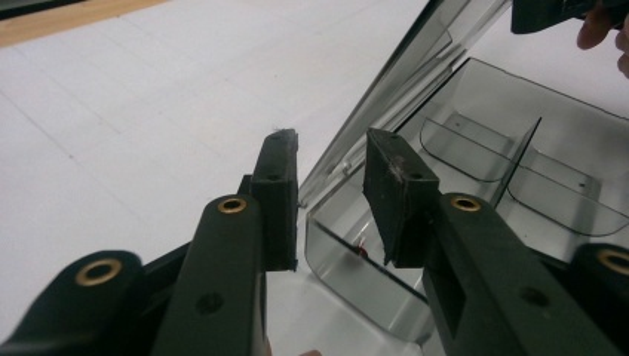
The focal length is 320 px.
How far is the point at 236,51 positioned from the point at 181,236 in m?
0.188

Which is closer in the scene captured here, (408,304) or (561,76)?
(408,304)

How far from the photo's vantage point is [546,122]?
217 millimetres

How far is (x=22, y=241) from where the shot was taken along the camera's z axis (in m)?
0.153

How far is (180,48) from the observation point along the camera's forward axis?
0.280 meters

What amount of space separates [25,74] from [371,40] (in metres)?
0.292

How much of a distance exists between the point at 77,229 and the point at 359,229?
144 mm

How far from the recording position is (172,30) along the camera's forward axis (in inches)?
11.79

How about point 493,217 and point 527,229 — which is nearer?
point 493,217

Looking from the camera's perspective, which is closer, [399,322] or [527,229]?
[399,322]

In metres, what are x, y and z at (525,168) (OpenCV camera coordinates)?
(0.146, -0.006, 0.218)

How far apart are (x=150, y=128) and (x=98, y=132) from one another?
31 mm

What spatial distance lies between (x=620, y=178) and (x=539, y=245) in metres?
0.100

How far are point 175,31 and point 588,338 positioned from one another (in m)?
0.343

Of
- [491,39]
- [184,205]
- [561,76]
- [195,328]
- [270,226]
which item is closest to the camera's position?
[195,328]

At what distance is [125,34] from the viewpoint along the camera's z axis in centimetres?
28.7

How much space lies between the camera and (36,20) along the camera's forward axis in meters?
0.303

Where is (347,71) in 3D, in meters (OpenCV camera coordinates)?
(0.030, -0.092, 0.280)

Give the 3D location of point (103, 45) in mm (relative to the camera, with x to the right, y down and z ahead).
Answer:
(-179, -113, 272)

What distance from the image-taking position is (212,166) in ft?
0.640

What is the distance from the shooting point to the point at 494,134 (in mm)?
240

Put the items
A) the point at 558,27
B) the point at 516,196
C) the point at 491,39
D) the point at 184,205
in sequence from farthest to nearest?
the point at 558,27
the point at 491,39
the point at 516,196
the point at 184,205

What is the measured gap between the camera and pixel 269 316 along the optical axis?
141mm
